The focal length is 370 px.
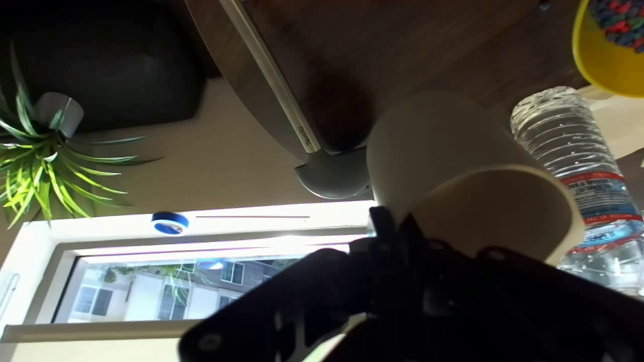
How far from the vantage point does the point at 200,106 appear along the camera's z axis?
43.47 inches

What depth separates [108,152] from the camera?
3.463ft

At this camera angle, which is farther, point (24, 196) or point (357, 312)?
point (24, 196)

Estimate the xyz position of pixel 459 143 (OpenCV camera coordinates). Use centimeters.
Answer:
(5.6, -1.7, 15.4)

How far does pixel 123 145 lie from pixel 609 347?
117.4cm

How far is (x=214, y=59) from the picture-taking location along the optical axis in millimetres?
313

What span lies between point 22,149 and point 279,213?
62.3 centimetres

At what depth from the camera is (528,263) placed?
11.7 cm

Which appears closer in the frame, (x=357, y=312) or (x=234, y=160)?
(x=357, y=312)

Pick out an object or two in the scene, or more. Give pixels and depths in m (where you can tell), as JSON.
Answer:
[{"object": "clear water bottle", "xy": [594, 176]}, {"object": "beige pitcher", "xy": [432, 146], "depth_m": 0.159}, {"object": "dark ladle", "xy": [334, 174], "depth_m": 0.347}, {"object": "yellow bowl", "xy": [604, 70], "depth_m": 0.247}]

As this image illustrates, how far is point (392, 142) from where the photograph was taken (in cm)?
17.9

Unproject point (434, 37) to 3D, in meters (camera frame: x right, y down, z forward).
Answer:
(0.088, -0.117, 0.296)

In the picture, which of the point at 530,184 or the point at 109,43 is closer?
the point at 530,184

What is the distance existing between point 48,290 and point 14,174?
0.368 metres

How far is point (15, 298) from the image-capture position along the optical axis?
38.11 inches

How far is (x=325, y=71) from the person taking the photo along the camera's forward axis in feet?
1.075

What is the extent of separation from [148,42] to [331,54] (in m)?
0.743

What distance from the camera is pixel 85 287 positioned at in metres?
1.154
